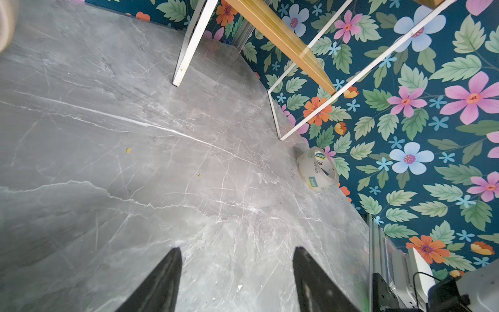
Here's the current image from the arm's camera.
To grasp the white tape roll at (316,167), the jaws have to slide right.
In the pointing direction, the distance still to close between the jaws and the white tape roll at (316,167) is 295 mm.
